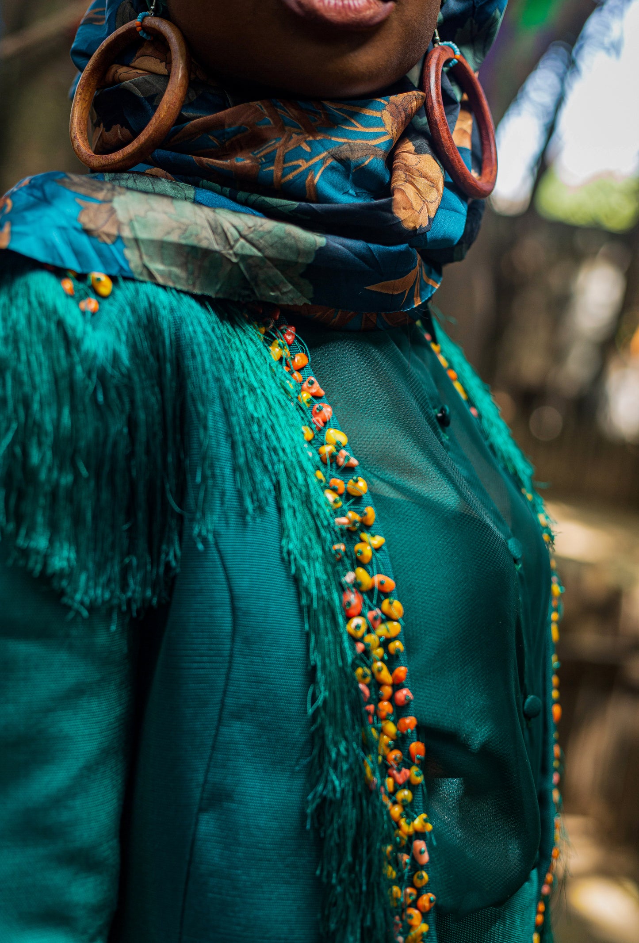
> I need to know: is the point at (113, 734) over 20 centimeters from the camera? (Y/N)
Y
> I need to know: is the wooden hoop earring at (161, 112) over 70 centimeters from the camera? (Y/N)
N
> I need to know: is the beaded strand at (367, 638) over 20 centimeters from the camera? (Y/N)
Y
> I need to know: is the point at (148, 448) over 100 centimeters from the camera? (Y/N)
N
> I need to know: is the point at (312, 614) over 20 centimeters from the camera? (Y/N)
Y
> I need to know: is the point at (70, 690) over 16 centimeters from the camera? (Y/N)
Y
